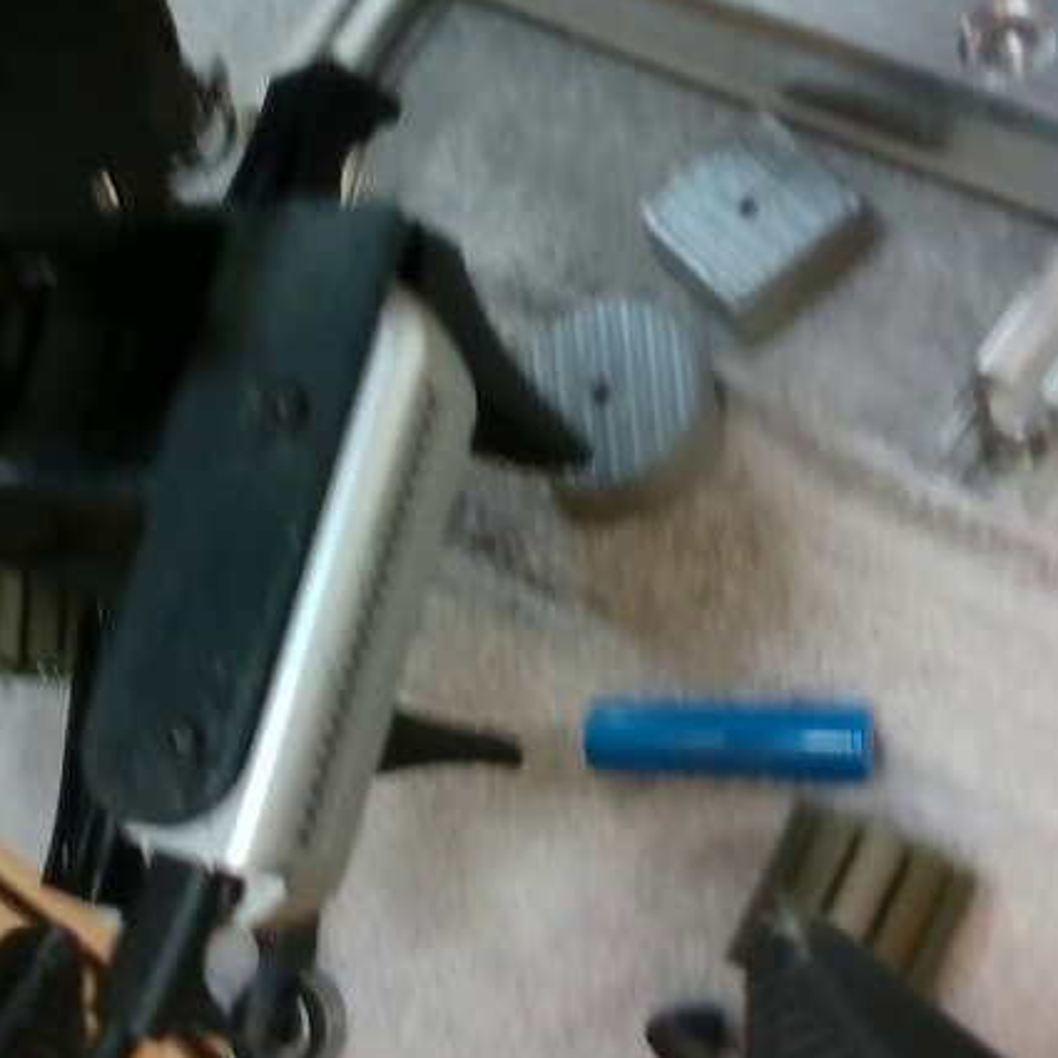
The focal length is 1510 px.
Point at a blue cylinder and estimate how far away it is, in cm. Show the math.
Location: (641, 738)
Endpoints: (583, 739), (874, 743)
Apparent size = √((874 - 583)² + (743 - 739)²) = 291 px
Physical size ≈ 6.6 cm
Distance from the camera = focal length · physical size / apparent size = 1510 · 6.6 / 291 = 34.2 cm
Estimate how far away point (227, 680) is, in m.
0.183
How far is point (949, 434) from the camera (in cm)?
36.3
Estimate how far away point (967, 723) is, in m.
0.346
